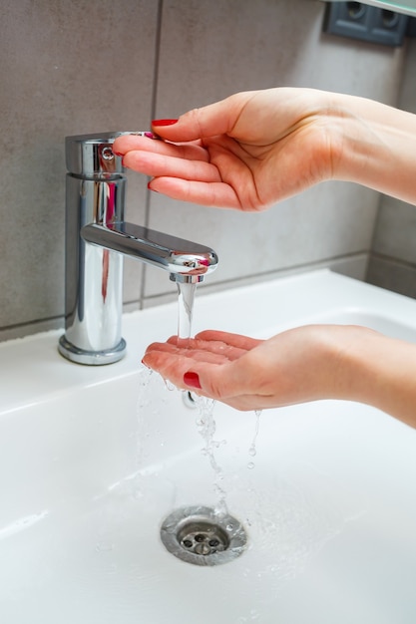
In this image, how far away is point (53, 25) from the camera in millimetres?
544

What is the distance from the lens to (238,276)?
0.82m

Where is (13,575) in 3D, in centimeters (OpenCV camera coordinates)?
(-14, 19, 47)

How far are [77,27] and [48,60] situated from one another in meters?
0.04

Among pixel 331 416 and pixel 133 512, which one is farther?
pixel 331 416

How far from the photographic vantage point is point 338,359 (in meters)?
0.45

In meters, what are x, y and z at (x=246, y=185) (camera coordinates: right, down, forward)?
(0.03, -0.10, 0.55)

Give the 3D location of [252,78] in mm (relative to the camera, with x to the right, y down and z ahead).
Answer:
(49, -254, 724)

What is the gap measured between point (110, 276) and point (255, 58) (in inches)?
12.4

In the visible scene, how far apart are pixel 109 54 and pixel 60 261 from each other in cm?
19

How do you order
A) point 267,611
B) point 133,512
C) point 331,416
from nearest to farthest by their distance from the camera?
point 267,611, point 133,512, point 331,416

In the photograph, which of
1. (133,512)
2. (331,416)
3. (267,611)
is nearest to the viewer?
(267,611)

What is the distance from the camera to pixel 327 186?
89 centimetres

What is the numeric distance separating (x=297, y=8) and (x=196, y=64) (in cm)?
16

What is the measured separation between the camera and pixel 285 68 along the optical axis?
76 cm

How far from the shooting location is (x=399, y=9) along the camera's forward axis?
0.60 metres

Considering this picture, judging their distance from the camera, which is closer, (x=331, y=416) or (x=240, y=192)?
(x=240, y=192)

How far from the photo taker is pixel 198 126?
52 centimetres

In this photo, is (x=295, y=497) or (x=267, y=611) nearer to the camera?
(x=267, y=611)

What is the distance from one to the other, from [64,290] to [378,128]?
0.32 meters

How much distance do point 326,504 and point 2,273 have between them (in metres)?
0.35

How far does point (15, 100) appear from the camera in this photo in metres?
0.54

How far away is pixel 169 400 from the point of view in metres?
0.61
